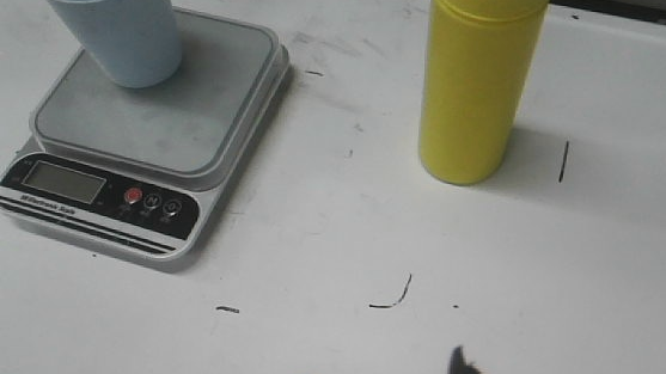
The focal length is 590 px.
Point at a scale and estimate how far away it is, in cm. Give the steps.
Position in the image: (123, 171)
Opposite edges: (59, 80), (233, 174)
Span in the image = √((233 − 59)² + (174 − 80)²) = 198 px
Real span ≈ 14.7 cm
Depth = focal length × real span ÷ span in the image = 590 × 14.7 ÷ 198 = 43.8 cm
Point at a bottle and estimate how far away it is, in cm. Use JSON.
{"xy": [484, 24], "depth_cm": 29.5}
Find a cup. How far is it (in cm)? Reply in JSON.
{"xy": [123, 24], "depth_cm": 35.9}
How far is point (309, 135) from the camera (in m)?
0.447
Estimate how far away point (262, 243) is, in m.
0.402
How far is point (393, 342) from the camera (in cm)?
37.0
